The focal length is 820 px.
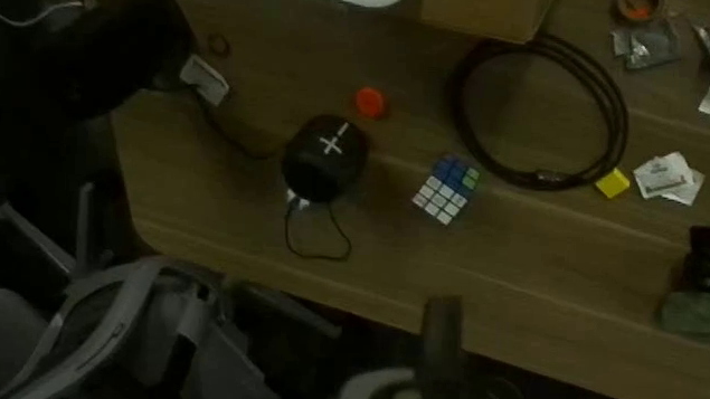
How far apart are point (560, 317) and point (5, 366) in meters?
1.713

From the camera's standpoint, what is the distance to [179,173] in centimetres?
128.0

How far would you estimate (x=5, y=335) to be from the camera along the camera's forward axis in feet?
7.359

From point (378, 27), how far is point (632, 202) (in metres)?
0.372

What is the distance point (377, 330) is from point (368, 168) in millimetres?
1404

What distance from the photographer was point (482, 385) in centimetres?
244.4

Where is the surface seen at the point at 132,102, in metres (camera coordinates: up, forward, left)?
(0.137, 1.230, 0.309)

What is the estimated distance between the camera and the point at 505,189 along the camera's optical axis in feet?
3.409

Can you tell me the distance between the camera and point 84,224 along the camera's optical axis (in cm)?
255.5

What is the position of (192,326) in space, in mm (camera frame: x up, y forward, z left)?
(-278, 1847, 345)

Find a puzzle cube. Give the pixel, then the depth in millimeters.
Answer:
[446,189], 1029 millimeters

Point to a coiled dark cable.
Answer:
(615, 113)

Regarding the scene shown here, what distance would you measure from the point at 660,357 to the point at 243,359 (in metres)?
1.101

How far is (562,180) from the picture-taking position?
0.991 meters

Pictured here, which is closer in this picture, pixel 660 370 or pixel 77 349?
pixel 660 370

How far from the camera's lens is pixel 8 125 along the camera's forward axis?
2594mm

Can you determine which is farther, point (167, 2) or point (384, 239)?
point (384, 239)

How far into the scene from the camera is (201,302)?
189.8 centimetres
